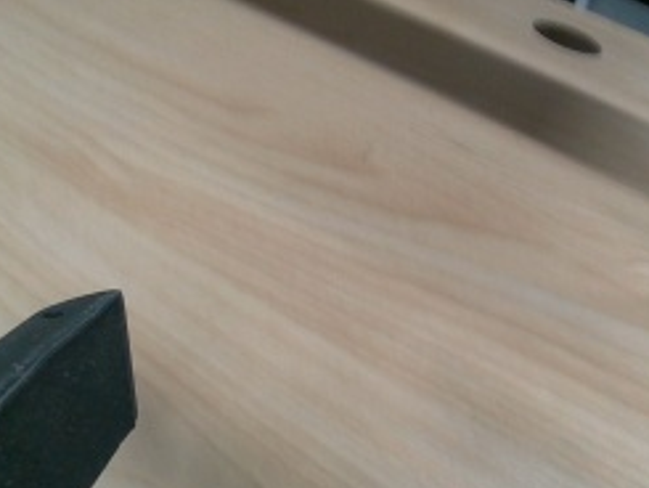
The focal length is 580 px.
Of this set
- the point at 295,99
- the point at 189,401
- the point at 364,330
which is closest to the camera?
the point at 189,401

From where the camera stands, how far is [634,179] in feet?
0.852

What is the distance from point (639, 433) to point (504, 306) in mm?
52

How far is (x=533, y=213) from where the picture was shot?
220 millimetres

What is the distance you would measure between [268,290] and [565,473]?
91mm

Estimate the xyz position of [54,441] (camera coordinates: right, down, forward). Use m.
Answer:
(-0.033, 0.024, 0.071)

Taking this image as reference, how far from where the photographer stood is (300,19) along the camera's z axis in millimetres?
312

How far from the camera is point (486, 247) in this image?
0.648ft

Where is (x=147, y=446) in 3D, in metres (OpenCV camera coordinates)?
(-0.038, 0.043, 0.123)

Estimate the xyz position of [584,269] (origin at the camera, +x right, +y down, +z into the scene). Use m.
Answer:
(0.093, 0.009, 0.200)

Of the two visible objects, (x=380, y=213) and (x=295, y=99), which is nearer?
(x=380, y=213)

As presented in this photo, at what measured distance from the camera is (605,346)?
0.569ft

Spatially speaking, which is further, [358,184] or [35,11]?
[35,11]

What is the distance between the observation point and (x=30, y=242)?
0.159 metres

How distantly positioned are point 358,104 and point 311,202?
0.077 metres

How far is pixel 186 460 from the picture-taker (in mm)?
122

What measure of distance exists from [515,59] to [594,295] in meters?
0.195

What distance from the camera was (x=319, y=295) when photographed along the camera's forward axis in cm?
16.5

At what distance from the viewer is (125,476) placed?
0.117 m

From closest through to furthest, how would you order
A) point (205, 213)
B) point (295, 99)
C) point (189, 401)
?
point (189, 401), point (205, 213), point (295, 99)

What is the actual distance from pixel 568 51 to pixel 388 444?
0.327 m

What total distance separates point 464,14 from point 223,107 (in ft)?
0.731

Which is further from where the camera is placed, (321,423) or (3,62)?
(3,62)
